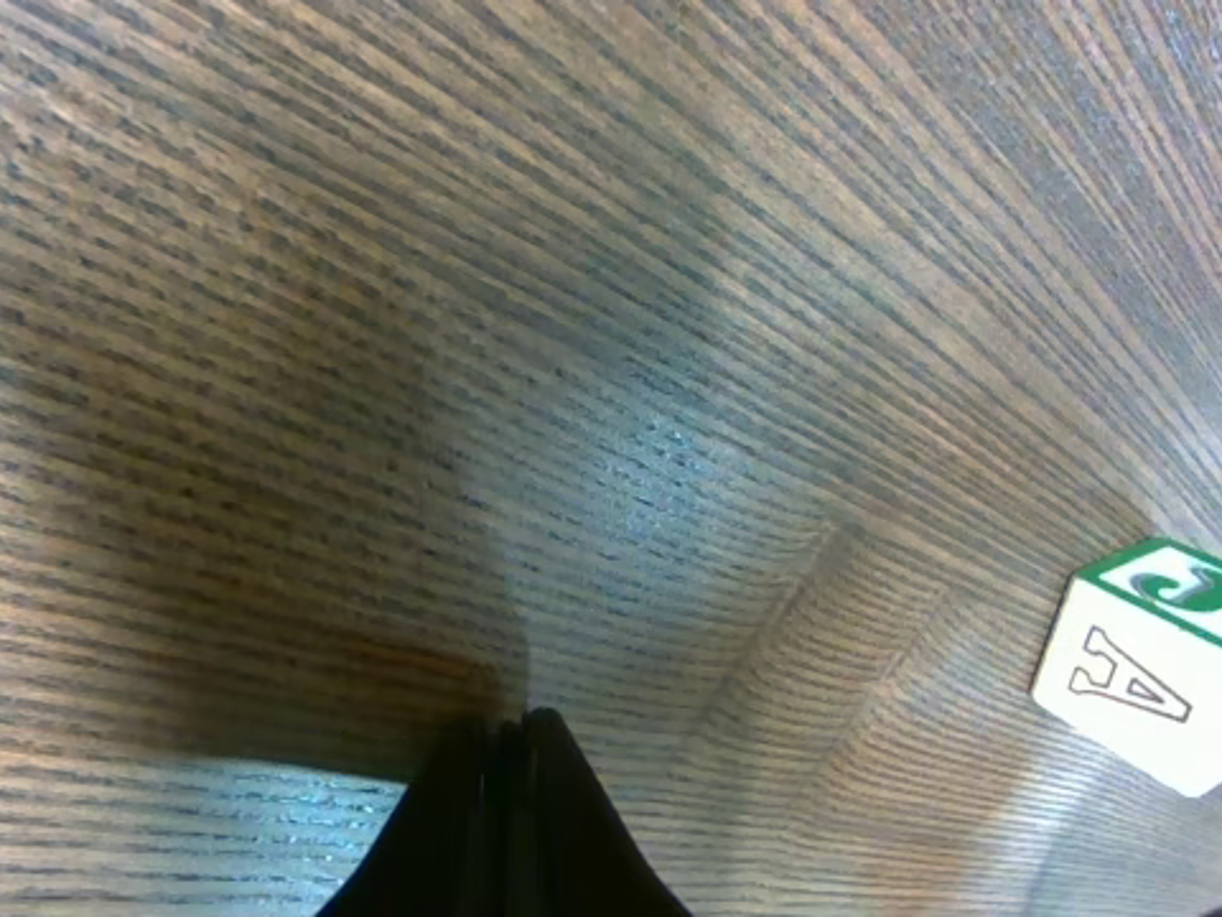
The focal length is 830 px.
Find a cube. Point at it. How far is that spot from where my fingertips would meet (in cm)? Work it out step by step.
Where the fingertips would meet: at (500, 753), depth ≈ 9.5 cm
Cube: at (1174, 673), depth ≈ 14.1 cm
Ahead = object depth − fingertip depth = 14.1 − 9.5 = 4.6 cm
Right of the fingertips ≈ 11.6 cm
Down from the fingertips ≈ 0.3 cm
Total distance = √(ahead² + right² + down²) = √(4.6² + 11.6² + 0.3²) = 12.5 cm
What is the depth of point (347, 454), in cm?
7.5
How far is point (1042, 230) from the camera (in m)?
0.11
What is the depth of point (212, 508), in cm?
7.1
